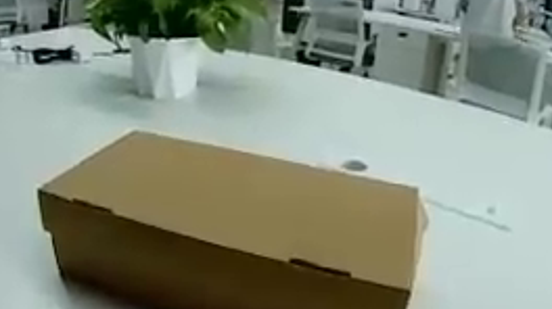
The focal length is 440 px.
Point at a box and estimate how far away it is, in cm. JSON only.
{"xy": [291, 257], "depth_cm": 28.5}
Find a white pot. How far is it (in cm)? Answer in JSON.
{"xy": [166, 65], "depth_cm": 86.0}
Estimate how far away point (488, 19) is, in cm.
229.0
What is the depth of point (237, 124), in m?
0.777
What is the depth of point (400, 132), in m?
0.800
